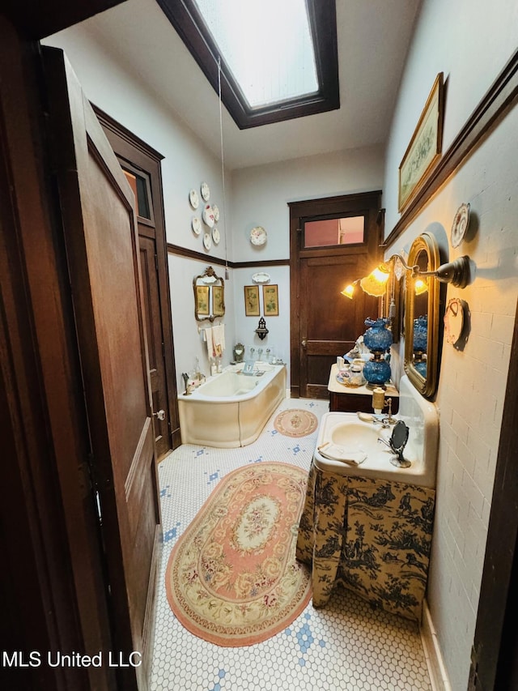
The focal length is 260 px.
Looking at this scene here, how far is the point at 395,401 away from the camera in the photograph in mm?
2072

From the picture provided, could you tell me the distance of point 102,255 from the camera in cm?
79

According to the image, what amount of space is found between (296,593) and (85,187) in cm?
193

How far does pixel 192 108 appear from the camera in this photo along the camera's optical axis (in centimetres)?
259

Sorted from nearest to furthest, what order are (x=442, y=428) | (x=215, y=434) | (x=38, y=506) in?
1. (x=38, y=506)
2. (x=442, y=428)
3. (x=215, y=434)

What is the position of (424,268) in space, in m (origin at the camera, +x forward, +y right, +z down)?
(1.36, 0.86, -0.40)

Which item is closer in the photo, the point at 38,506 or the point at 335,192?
the point at 38,506

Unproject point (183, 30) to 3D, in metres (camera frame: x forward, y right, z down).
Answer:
(1.82, -0.53, -2.20)

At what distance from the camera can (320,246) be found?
12.0ft

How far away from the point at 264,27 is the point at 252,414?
3191 mm

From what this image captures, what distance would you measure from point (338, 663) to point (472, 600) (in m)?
0.72

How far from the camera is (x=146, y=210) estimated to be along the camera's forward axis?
2377 mm

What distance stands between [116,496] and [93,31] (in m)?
2.86

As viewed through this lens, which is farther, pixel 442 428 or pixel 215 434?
pixel 215 434

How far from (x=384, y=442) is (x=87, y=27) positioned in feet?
10.6

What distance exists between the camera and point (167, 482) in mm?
2230

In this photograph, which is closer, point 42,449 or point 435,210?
point 42,449

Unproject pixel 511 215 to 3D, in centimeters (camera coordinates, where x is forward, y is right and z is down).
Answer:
(66, 64, -33)

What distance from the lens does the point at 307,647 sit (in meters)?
1.15

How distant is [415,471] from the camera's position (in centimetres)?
115

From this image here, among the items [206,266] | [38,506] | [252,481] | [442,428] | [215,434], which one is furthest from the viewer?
[206,266]

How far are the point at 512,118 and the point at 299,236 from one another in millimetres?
3197

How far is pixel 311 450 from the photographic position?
2.63m
